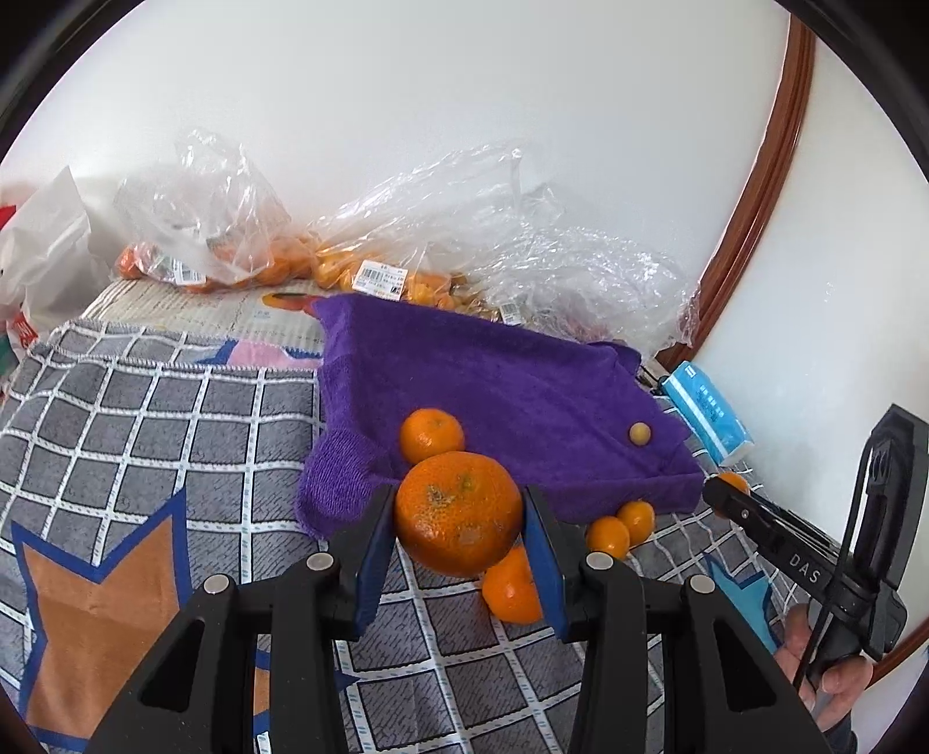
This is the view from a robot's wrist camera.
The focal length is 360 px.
<question>The blue tissue pack is not as close as the oval orange fruit at (459,503) to which side edge of the photo, left or right?</question>
<answer>left</answer>
<question>To keep the blue tissue pack in the shot while discarding one half, left or right, which half goes?</question>
<answer>left</answer>
<question>If the camera fired its flash, would the oval orange fruit at (459,503) catch less of that light than the blue tissue pack?</question>
<answer>no</answer>
